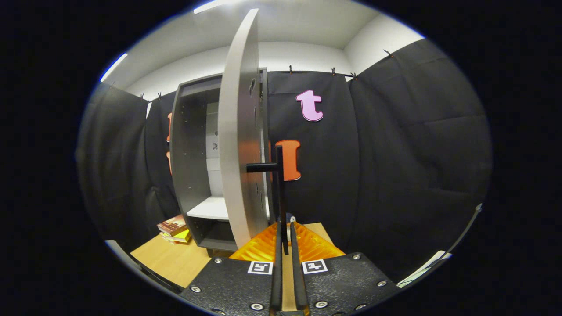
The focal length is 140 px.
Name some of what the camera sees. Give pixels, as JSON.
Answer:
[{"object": "half-open shoe cabinet door", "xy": [239, 132]}]

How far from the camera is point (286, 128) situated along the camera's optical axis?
1.024 meters

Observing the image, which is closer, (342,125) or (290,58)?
(342,125)

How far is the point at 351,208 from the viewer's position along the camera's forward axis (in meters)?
1.047

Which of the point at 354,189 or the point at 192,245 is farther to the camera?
the point at 354,189

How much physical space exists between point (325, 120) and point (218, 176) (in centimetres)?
86.7

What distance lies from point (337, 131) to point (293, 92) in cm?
49.4

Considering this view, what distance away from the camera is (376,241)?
0.810 meters

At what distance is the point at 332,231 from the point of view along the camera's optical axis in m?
1.058

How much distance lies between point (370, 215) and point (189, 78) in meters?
2.308

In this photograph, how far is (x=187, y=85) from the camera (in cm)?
42.7

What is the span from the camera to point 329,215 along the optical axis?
1052 millimetres

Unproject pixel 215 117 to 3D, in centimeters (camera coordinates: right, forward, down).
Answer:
(-41.8, 75.6, -32.1)

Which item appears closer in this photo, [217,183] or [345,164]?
[217,183]

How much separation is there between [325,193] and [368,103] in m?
0.892

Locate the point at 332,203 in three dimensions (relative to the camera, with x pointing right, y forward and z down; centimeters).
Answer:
(37.2, 104.7, 35.6)

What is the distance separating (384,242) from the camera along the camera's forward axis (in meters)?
0.734

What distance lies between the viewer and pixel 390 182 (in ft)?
2.591
